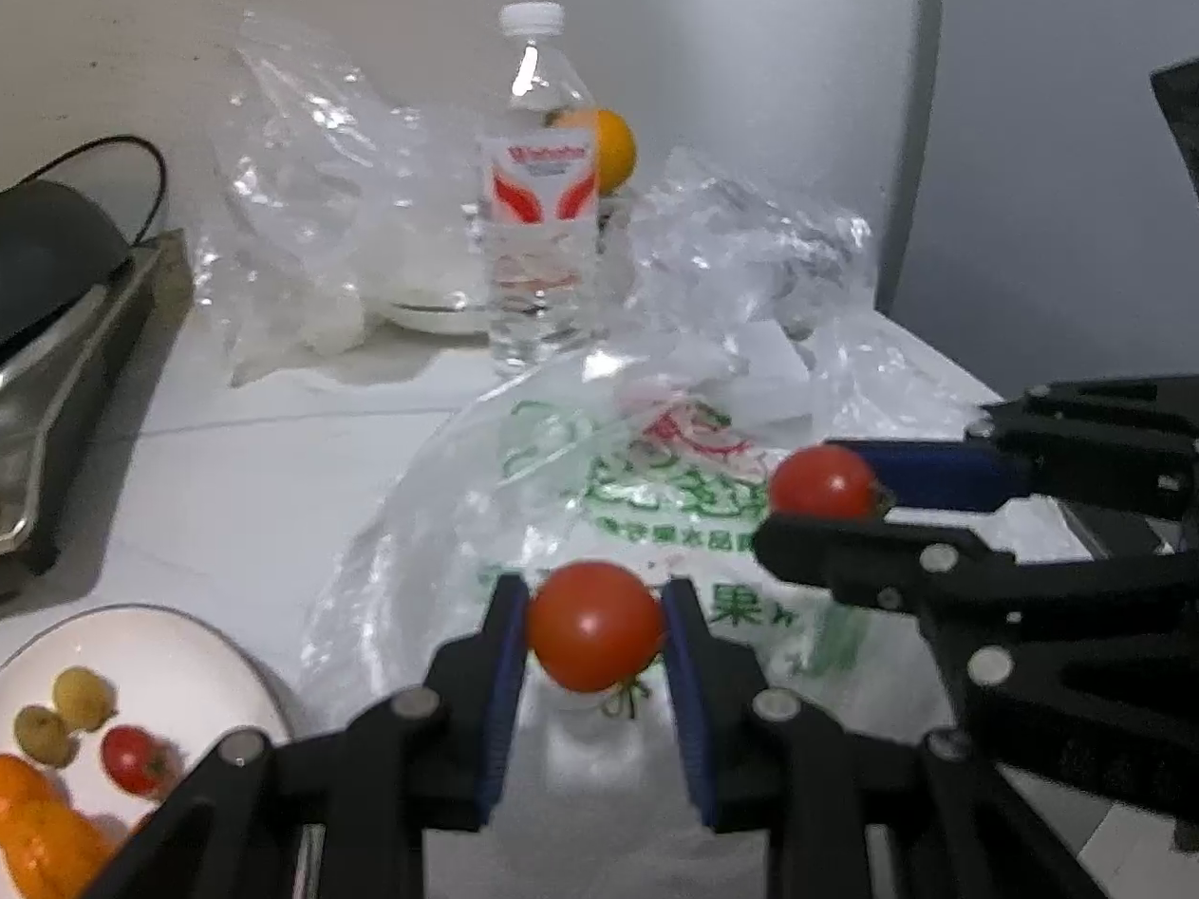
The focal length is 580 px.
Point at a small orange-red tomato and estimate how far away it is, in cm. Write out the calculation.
Pixel: (592, 624)
Opposite edges: (558, 568), (628, 680)
Span in pixels = √((628 - 558)² + (680 - 568)²) = 132 px
Physical span ≈ 2.6 cm
Distance from the camera = focal length × physical span / span in pixels = 580 × 2.6 / 132 = 11.4 cm
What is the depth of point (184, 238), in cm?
47.2
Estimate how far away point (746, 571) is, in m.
0.25
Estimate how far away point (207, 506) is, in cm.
26.4
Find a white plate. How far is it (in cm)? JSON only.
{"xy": [180, 683], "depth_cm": 16.8}
